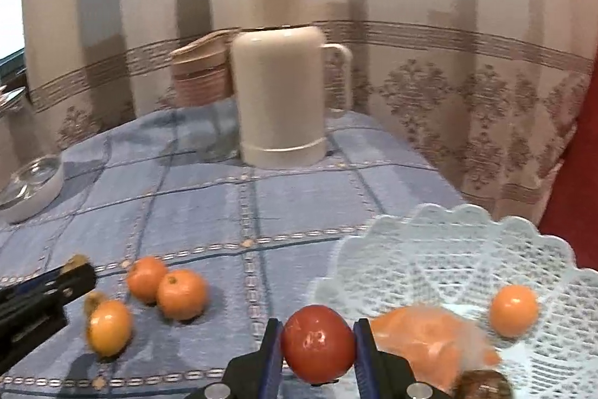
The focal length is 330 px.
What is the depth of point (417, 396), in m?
0.076
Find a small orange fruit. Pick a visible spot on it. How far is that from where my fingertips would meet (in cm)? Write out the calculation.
Where the fingertips would meet: pixel (317, 337), depth ≈ 12.9 cm
Small orange fruit: pixel (181, 296), depth ≈ 22.8 cm
Forward = object depth − fingertip depth = 22.8 − 12.9 = 9.9 cm
Right of the fingertips ≈ -9.8 cm
Down from the fingertips ≈ 0.0 cm
Straight-line distance = √(forward² + right² + down²) = √(9.9² + (-9.8)² + 0.0²) = 13.9 cm
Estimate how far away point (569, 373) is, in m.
0.167
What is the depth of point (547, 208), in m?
0.880
